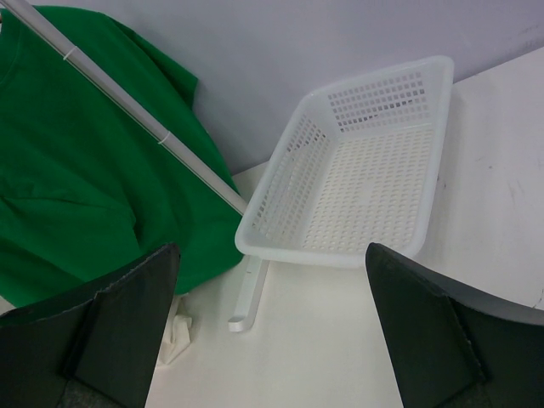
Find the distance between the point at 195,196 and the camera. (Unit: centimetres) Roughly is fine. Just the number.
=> 55
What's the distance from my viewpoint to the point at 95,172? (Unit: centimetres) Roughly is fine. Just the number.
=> 42
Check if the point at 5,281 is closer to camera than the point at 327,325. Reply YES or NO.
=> YES
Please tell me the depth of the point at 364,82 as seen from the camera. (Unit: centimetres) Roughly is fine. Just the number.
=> 56
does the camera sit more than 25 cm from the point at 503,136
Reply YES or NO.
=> YES
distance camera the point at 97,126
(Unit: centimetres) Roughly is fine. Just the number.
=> 44
